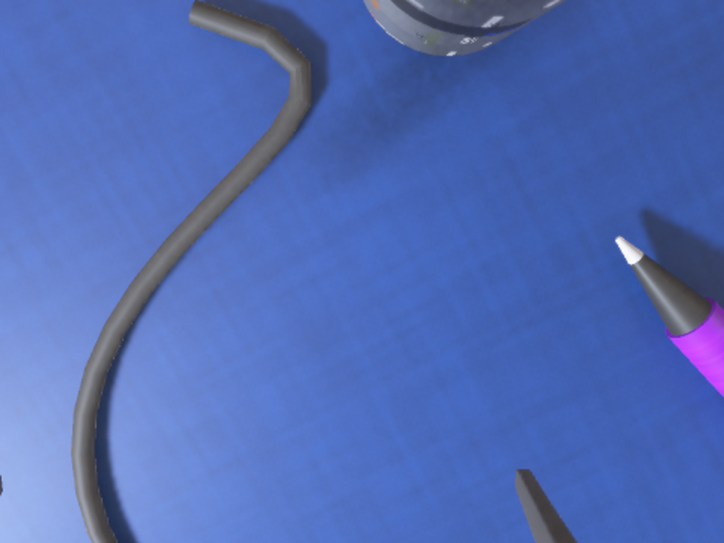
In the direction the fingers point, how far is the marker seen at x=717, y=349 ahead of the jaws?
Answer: 5.7 cm
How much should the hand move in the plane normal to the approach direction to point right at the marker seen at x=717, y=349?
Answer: right by 12.4 cm; up by 1.1 cm
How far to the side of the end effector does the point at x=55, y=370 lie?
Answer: left by 7.3 cm
